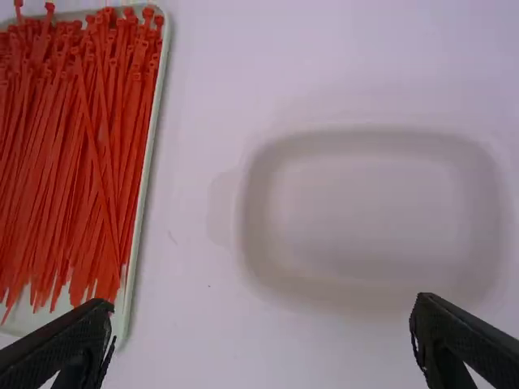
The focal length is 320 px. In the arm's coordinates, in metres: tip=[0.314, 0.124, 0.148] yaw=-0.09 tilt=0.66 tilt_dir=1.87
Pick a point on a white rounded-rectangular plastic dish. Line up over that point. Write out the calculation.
White rounded-rectangular plastic dish: pixel (22, 322)
Where the gripper would land: (324, 269)
Error right in the picture ~ -0.332 m
Error up in the picture ~ -0.061 m
Picture right, in the arm's axes = (cos(yaw), sin(yaw)) = (cos(-0.09), sin(-0.09)) = (0.996, -0.090)
Picture up, in the arm's axes = (-sin(yaw), cos(yaw)) = (0.090, 0.996)
Move = error right * picture right + error up * picture up = -0.332 * (0.996, -0.090) + (-0.061) * (0.090, 0.996) = (-0.336, -0.031) m
Goal = tip + move = (0.314, 0.124) + (-0.336, -0.031) = (-0.022, 0.093) m
Length of the move = sqrt((-0.336)**2 + (-0.031)**2) = 0.337 m
Lined up already (within 0.02 m)? 0.337 >= 0.02, so no
